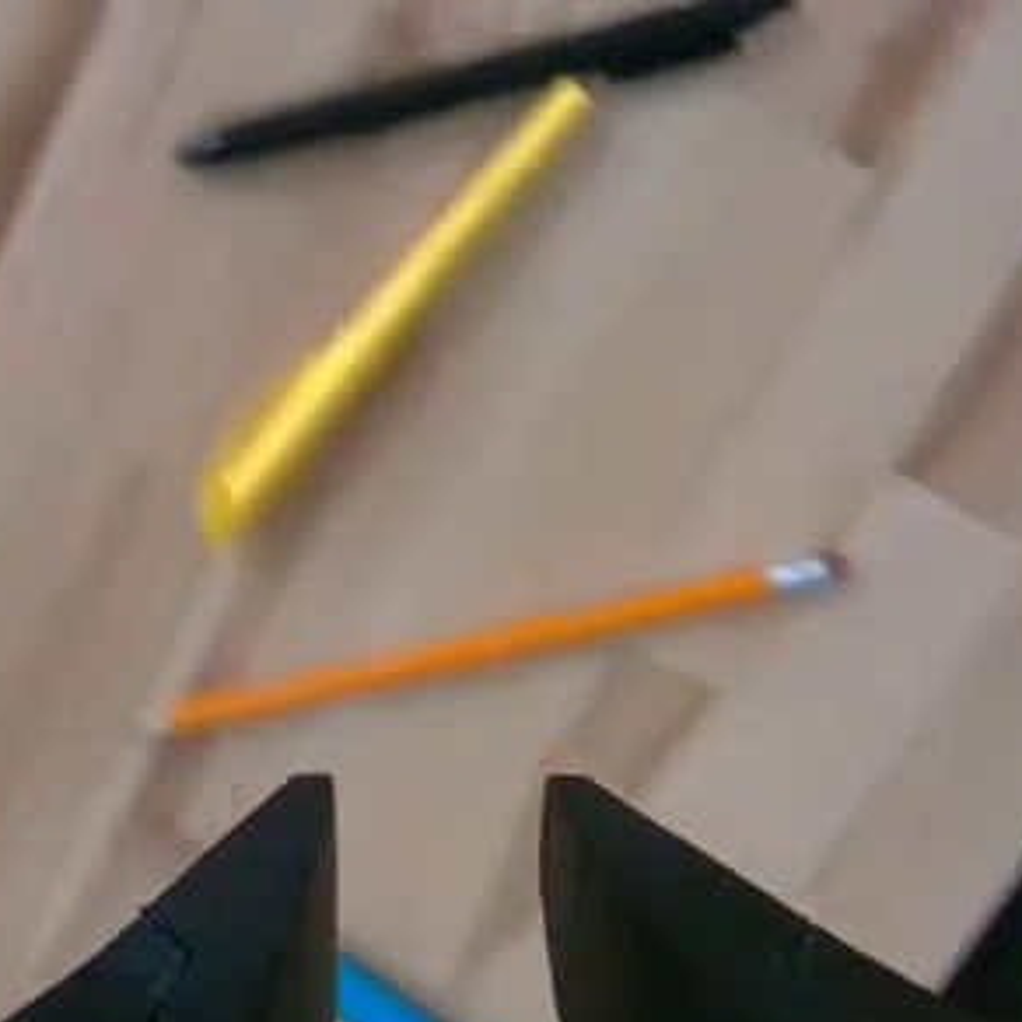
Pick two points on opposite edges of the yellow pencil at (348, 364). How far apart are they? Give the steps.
Actual span ≈ 13.6 cm
Edge pixels: (203, 524), (590, 100)
Apparent span = √((590 − 203)² + (524 − 100)²) = 574 px
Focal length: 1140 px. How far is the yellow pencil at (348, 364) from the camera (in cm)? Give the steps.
Depth = focal length × actual span / apparent span = 1140 × 13.6 / 574 = 27.0 cm
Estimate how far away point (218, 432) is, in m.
0.28
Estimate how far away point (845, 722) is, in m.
0.30
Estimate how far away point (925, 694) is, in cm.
30.4
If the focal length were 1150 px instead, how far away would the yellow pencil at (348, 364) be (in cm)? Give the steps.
Depth = focal length × actual span / apparent span = 1150 × 13.6 / 574 = 27.2 cm
